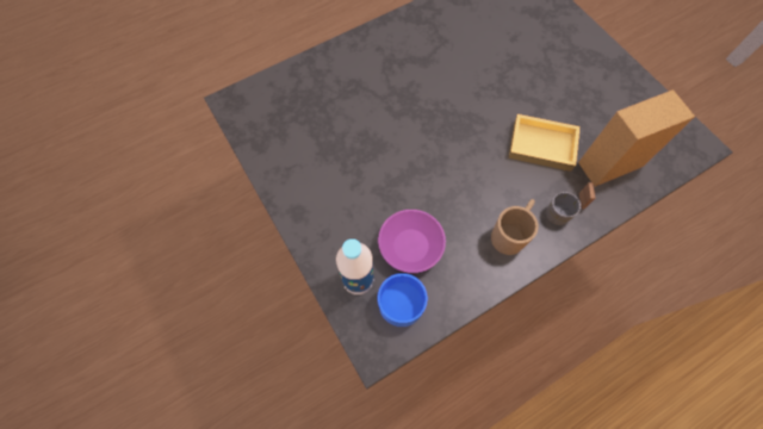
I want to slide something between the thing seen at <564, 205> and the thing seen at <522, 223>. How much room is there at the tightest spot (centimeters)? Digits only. 3.6
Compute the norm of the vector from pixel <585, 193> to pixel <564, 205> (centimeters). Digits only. 4.8
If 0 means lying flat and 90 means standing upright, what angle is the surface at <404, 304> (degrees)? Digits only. 0
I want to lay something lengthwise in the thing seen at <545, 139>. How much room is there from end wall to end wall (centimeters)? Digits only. 12.3
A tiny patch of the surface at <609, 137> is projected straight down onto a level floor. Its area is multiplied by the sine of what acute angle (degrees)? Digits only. 0
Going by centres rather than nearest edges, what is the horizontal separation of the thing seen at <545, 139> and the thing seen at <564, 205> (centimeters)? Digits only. 16.7
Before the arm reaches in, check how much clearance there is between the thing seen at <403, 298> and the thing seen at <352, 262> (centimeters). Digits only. 2.3
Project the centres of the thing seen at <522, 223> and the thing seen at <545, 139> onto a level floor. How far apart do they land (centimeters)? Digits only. 24.2
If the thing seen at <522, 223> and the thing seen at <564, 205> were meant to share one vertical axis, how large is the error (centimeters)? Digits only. 12.3
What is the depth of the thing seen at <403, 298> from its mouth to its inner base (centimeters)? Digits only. 4.7
